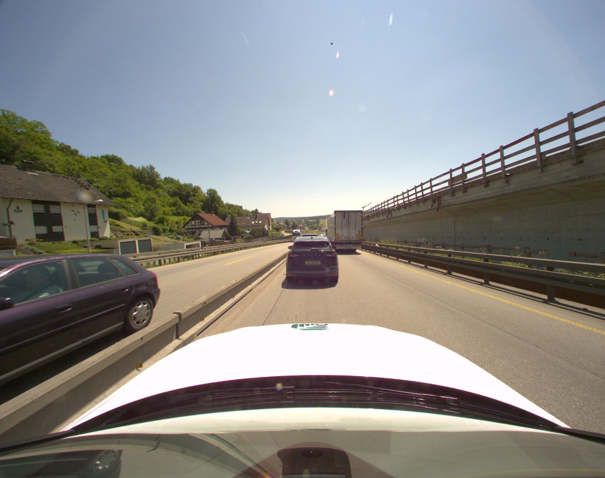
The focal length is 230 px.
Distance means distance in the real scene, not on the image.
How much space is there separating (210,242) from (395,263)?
151 feet

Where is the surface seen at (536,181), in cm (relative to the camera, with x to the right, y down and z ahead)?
(916, -222, 902)

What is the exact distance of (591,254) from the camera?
6.99 metres

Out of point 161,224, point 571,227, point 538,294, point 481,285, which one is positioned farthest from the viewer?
point 161,224

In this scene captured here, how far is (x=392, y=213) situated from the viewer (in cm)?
2543

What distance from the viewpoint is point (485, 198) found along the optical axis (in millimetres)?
11734

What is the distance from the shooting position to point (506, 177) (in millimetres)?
10325

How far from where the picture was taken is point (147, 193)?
7248 centimetres

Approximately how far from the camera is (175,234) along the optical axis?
191ft

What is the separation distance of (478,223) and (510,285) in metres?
7.59

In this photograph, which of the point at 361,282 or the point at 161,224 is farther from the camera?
the point at 161,224

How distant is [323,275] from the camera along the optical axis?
7.18m

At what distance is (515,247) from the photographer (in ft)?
31.3

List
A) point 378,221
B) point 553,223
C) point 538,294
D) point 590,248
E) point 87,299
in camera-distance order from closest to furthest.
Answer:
point 87,299 → point 538,294 → point 590,248 → point 553,223 → point 378,221

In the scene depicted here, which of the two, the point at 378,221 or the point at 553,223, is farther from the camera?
the point at 378,221

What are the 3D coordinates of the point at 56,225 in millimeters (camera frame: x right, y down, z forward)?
(-34421, -1598, 31184)

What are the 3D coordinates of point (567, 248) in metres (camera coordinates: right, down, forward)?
(10.36, 0.42, 8.99)

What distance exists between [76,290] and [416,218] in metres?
22.5

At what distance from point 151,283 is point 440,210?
17.4 meters

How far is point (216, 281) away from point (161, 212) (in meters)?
82.6

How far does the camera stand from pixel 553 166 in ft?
27.5

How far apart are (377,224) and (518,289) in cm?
2805

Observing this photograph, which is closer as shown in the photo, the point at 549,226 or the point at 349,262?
the point at 549,226
